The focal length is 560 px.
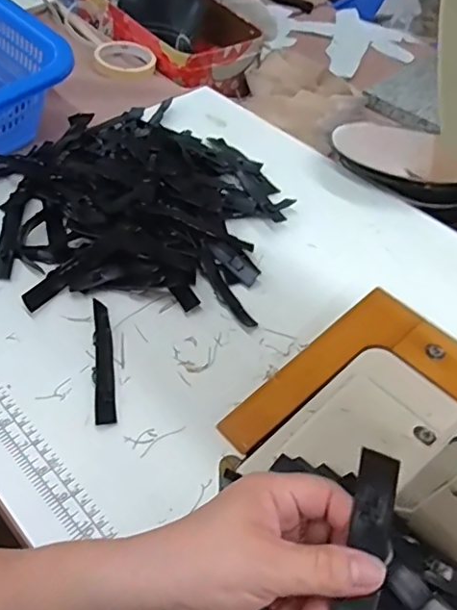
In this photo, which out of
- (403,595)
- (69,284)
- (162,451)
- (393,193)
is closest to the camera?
(403,595)

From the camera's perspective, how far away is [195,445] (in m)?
0.419

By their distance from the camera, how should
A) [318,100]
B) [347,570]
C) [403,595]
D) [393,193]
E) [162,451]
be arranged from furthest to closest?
[318,100] > [393,193] > [162,451] > [403,595] > [347,570]

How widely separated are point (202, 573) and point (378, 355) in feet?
0.902

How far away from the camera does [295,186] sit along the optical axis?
651 mm

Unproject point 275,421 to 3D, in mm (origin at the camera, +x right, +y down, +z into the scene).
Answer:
(35, 91, 438)

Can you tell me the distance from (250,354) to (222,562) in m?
0.251

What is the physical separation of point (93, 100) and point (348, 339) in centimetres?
49.7

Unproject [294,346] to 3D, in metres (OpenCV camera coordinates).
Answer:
(0.057, 0.037, 0.500)

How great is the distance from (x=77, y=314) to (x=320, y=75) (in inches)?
24.18

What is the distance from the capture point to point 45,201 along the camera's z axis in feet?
1.894

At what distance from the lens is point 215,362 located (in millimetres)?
476

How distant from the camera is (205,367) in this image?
0.471 m

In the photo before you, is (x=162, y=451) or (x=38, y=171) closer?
(x=162, y=451)

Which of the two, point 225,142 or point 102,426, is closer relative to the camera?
point 102,426

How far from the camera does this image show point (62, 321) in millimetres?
475

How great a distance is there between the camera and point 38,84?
23.12 inches

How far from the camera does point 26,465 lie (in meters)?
0.389

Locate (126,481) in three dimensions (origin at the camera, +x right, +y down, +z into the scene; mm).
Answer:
(-74, 128, 392)

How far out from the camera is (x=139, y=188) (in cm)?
56.3

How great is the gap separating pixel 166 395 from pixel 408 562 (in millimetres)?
203

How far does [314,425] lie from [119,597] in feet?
0.701
